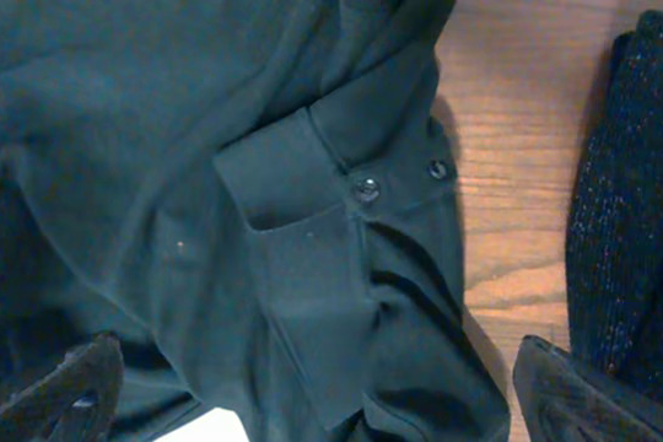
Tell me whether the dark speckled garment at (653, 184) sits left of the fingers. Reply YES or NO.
NO

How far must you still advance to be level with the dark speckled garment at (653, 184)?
14.8 centimeters

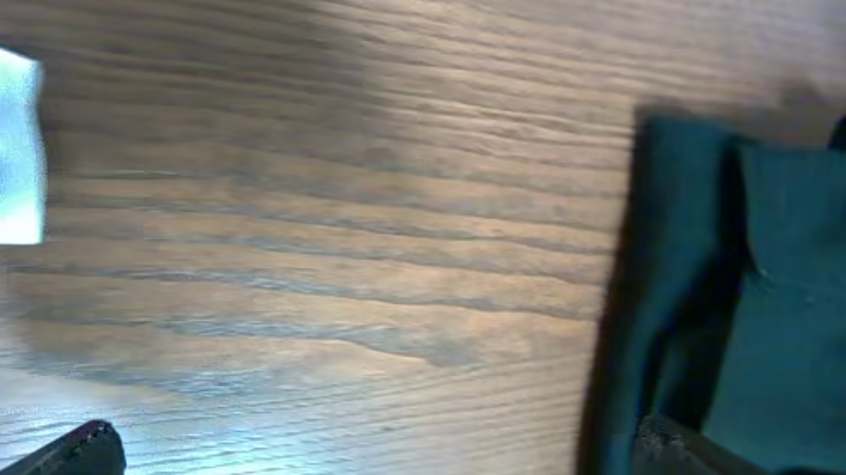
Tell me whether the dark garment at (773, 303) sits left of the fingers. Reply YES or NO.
NO

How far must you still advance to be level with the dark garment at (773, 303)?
10.3 centimeters

